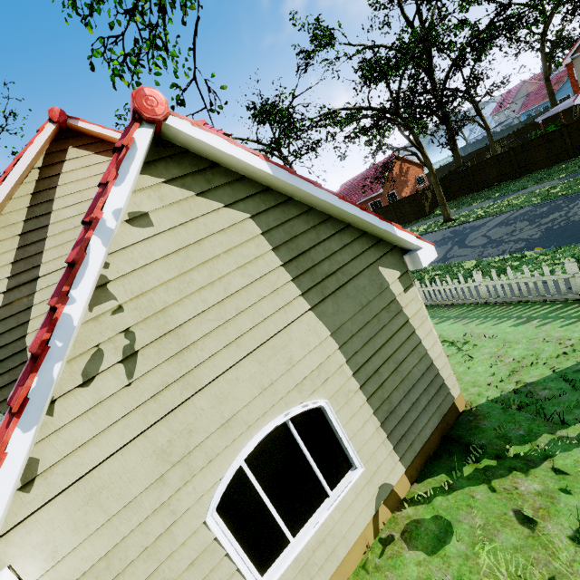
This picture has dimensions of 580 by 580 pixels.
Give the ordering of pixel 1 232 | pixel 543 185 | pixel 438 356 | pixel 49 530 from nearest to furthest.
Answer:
pixel 49 530
pixel 438 356
pixel 1 232
pixel 543 185

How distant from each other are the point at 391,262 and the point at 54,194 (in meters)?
7.70

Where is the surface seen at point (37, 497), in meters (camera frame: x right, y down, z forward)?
(-2.23, 1.83, 2.56)

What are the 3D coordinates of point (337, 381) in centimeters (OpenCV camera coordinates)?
(70, 134, 428)

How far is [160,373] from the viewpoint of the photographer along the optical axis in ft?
10.3

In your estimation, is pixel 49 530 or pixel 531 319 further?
pixel 531 319

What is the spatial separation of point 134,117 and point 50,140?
5721mm

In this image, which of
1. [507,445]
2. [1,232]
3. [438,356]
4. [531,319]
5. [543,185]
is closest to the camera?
[507,445]

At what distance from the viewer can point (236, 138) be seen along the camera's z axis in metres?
51.2

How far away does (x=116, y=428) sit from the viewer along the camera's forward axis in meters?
2.89

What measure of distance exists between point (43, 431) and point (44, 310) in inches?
205

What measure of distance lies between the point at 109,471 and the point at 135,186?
2920 mm

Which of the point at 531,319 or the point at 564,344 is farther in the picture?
the point at 531,319

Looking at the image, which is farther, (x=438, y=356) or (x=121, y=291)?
(x=438, y=356)

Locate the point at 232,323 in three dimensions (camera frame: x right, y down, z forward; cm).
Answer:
(-71, 42, 358)

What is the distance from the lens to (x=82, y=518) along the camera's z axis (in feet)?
8.83

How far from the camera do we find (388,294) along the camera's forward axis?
4.97m

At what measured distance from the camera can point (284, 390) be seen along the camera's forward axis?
3826mm

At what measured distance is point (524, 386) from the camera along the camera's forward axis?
18.5 feet

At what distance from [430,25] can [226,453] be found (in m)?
40.0

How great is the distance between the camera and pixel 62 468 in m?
2.66

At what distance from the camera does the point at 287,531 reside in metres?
3.73

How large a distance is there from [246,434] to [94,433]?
5.22 ft
